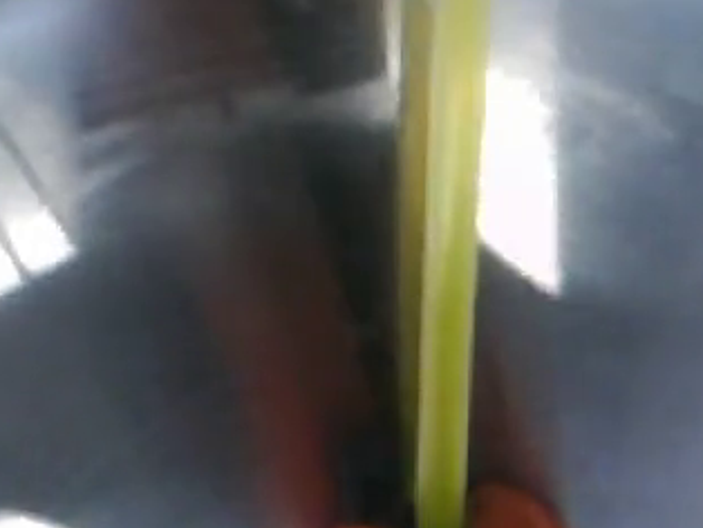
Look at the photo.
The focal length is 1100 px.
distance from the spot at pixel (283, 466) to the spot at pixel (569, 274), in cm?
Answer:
The vector from the spot at pixel (283, 466) to the spot at pixel (569, 274) has a length of 3.8 cm.
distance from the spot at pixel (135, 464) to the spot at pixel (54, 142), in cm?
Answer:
The vector from the spot at pixel (135, 464) to the spot at pixel (54, 142) has a length of 3.6 cm.
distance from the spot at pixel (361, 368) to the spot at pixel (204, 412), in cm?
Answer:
The vector from the spot at pixel (361, 368) to the spot at pixel (204, 412) has a length of 1.8 cm.
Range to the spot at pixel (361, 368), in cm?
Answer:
Along the camera's viewing axis, the spot at pixel (361, 368) is 12.1 cm out.
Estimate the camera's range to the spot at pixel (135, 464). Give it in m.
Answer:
The estimated depth of the spot at pixel (135, 464) from the camera is 0.124 m.
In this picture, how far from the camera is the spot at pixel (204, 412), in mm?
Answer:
From where the picture was taken, the spot at pixel (204, 412) is about 122 mm away.
